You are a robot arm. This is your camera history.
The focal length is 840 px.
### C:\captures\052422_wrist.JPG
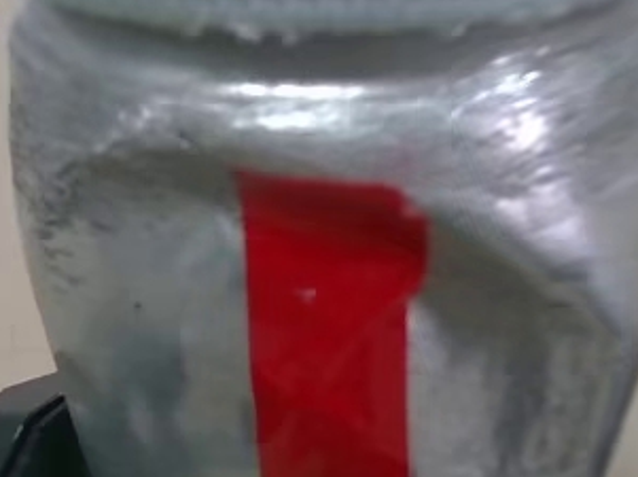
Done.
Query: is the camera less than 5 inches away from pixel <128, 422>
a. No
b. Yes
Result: b
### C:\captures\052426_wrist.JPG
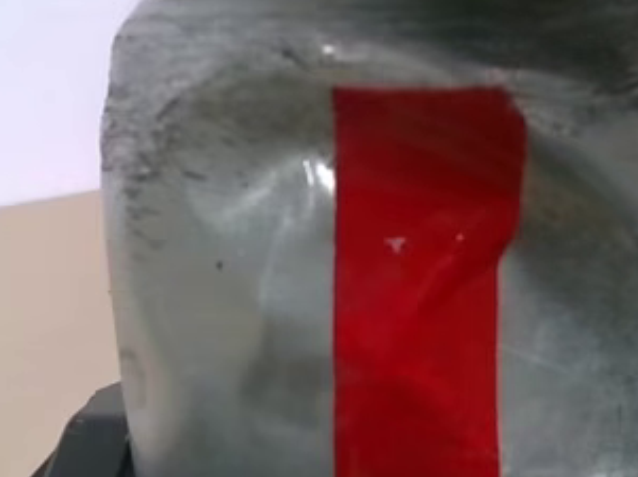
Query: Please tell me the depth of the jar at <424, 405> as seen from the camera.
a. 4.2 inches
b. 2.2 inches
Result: b
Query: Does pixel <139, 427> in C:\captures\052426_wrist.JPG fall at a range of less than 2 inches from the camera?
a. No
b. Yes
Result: a
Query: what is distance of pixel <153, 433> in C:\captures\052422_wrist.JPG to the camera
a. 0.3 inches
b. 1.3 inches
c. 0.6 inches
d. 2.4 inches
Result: d
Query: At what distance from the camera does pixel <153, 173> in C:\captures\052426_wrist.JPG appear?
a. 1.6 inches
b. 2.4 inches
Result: b
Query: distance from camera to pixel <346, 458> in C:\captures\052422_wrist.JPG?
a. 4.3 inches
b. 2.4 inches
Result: b
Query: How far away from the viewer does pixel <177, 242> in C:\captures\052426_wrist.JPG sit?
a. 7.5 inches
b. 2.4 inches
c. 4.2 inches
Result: b
